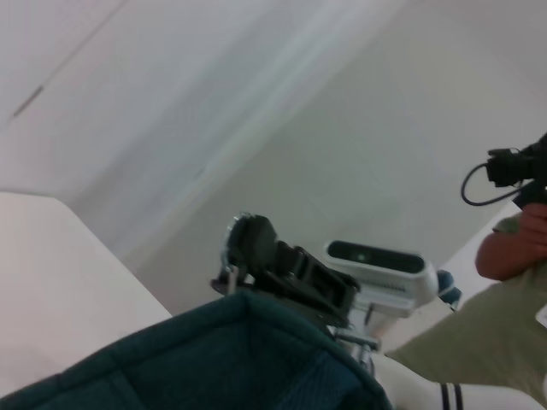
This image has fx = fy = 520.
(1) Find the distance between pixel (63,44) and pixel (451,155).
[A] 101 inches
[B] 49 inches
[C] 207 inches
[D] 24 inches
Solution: B
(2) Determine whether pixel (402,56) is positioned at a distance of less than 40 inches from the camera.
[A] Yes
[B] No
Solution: B
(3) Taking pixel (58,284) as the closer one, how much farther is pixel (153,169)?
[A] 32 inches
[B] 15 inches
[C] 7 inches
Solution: B
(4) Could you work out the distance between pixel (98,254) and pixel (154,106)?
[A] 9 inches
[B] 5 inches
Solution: A
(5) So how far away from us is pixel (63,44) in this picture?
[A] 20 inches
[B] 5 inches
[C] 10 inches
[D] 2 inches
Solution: A
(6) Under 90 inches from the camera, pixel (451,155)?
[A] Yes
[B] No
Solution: A
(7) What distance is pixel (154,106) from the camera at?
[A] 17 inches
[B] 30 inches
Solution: B
